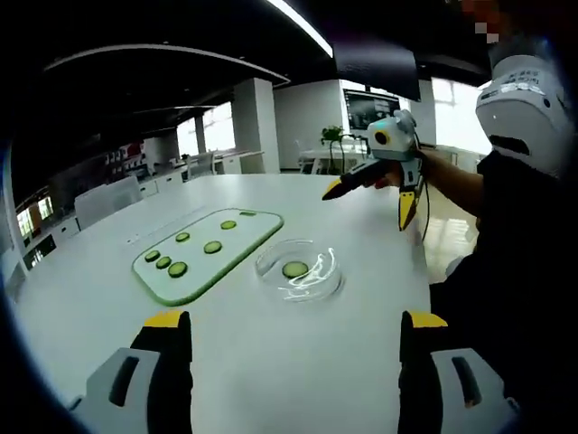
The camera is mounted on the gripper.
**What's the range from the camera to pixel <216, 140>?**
518 cm

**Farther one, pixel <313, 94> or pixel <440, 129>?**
Pixel <313, 94>

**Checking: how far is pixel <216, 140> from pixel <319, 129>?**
315 cm

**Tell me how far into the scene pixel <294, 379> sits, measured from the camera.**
11 cm

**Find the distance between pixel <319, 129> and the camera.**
439 cm

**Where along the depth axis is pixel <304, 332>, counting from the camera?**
16 cm

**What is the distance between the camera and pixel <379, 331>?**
15 cm

